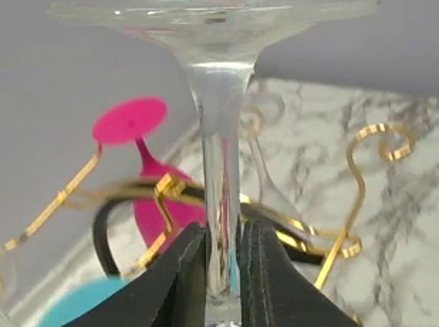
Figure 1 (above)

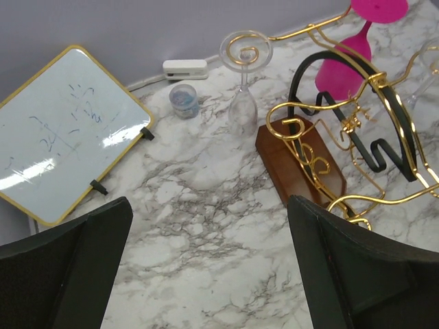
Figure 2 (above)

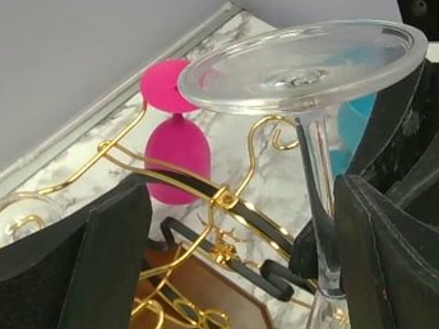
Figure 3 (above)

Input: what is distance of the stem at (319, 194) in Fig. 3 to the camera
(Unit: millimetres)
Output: 156 millimetres
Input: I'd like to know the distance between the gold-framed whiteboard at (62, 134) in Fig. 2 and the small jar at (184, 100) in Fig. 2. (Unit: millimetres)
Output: 246 millimetres
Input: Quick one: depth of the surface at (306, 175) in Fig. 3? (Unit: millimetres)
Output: 153 millimetres
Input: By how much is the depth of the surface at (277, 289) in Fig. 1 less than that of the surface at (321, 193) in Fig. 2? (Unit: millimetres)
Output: 407 millimetres
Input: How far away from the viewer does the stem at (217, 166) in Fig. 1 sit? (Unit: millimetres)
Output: 124 millimetres
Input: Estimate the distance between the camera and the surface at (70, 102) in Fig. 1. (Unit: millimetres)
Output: 779 millimetres
